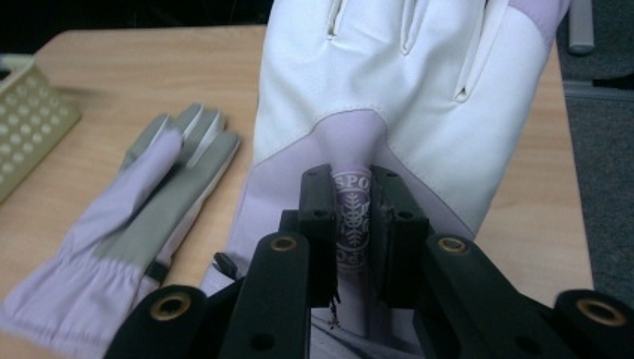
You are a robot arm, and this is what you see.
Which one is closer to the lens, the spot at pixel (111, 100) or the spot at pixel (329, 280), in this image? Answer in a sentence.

Of the spot at pixel (111, 100) and the spot at pixel (329, 280), the shallower in depth is the spot at pixel (329, 280).

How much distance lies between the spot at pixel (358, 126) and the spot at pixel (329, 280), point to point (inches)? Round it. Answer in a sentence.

The spot at pixel (358, 126) and the spot at pixel (329, 280) sit about 2 inches from each other.

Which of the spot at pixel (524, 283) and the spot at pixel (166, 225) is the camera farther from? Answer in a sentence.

Comparing how far the spot at pixel (524, 283) and the spot at pixel (166, 225) are from the camera, the farther is the spot at pixel (166, 225).

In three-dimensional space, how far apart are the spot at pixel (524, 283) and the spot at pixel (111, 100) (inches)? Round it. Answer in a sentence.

The distance separating the spot at pixel (524, 283) and the spot at pixel (111, 100) is roughly 20 inches.

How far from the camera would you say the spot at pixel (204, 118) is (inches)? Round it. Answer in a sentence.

In this image, the depth of the spot at pixel (204, 118) is roughly 14 inches.

